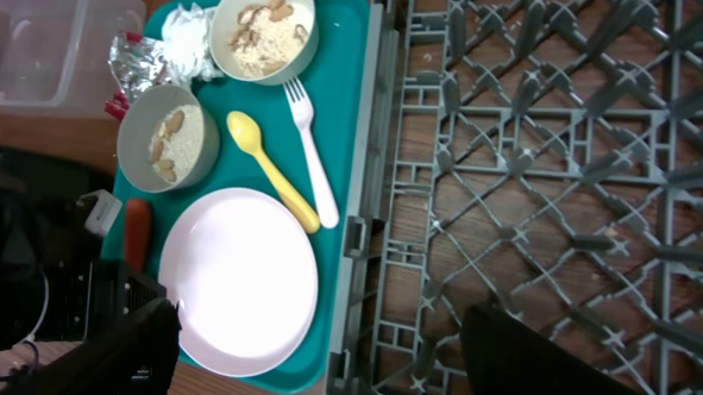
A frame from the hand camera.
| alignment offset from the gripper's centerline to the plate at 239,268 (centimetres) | 8.5 to the left; 18.2 down |
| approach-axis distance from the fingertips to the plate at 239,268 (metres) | 0.257 |
